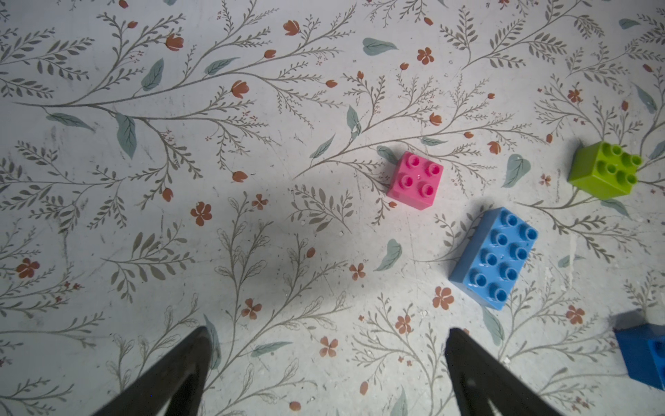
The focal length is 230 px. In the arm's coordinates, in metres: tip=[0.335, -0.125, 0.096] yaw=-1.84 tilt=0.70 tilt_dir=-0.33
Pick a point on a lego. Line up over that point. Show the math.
Lego: pixel (416, 178)
Where the gripper would land: (327, 307)
Offset right in the picture: about 0.066 m
Offset up in the picture: about 0.088 m
Picture right, in the arm's axes = (cos(yaw), sin(yaw)) = (cos(-1.84), sin(-1.84)) = (-0.266, -0.964)
Picture up, in the arm's axes = (-sin(yaw), cos(yaw)) = (0.964, -0.266)
Move = offset right * picture right + offset up * picture up = 0.066 * (-0.266, -0.964) + 0.088 * (0.964, -0.266) = (0.067, -0.087) m
Goal = tip + move = (0.335, -0.125) + (0.067, -0.087) = (0.402, -0.212) m
Length of the move = sqrt(0.067^2 + (-0.087)^2) = 0.110 m
Lined up already (within 0.02 m)? 0.110 >= 0.02, so no
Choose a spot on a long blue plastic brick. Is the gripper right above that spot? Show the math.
Long blue plastic brick: pixel (495, 254)
Where the gripper would land: (327, 307)
Offset right in the picture: about 0.117 m
Offset up in the picture: about 0.034 m
Picture right, in the arm's axes = (cos(yaw), sin(yaw)) = (cos(-1.84), sin(-1.84)) = (-0.266, -0.964)
Picture up, in the arm's axes = (-sin(yaw), cos(yaw)) = (0.964, -0.266)
Move = offset right * picture right + offset up * picture up = 0.117 * (-0.266, -0.964) + 0.034 * (0.964, -0.266) = (0.002, -0.122) m
Goal = tip + move = (0.335, -0.125) + (0.002, -0.122) = (0.337, -0.247) m
Length of the move = sqrt(0.002^2 + (-0.122)^2) = 0.122 m
Lined up (within 0.02 m)? 0.122 >= 0.02, so no
